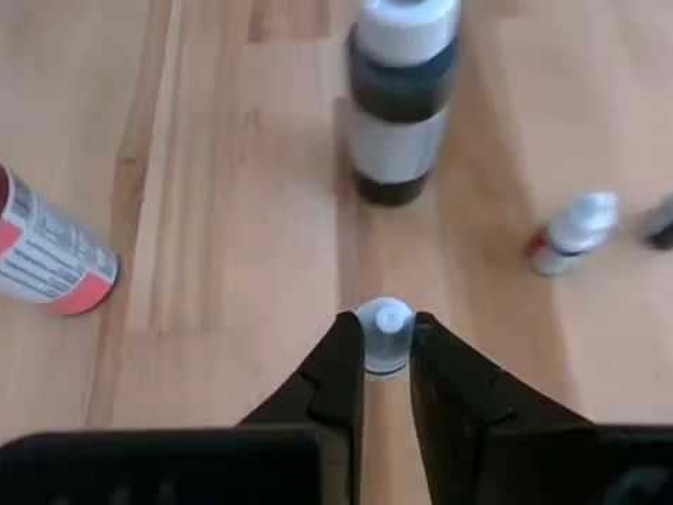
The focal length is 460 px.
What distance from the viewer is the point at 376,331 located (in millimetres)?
98

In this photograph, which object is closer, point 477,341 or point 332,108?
point 477,341

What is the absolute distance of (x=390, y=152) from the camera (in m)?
0.16

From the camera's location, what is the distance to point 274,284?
0.19 meters

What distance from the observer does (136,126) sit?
0.22 metres

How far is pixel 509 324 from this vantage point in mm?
178

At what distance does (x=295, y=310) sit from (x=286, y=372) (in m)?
0.03

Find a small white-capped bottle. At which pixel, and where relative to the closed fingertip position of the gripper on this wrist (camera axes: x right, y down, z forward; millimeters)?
(383, 337), offset (-2, -1, -12)

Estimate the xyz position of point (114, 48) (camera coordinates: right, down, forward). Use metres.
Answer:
(-0.120, -0.110, 0.244)

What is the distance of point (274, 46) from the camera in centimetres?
23.9

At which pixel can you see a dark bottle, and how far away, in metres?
[401, 97], 0.135 metres

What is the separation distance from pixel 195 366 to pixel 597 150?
0.659 feet

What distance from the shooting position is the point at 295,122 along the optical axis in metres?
0.22

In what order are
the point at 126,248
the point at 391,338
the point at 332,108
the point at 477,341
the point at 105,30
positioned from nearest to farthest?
1. the point at 391,338
2. the point at 477,341
3. the point at 126,248
4. the point at 332,108
5. the point at 105,30

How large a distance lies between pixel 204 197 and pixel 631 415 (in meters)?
0.19

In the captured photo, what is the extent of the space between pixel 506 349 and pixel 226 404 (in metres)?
0.11

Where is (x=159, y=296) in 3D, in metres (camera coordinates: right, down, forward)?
(-0.074, 0.018, 0.189)

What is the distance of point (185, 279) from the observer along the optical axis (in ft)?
0.63

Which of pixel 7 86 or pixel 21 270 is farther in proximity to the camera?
pixel 7 86
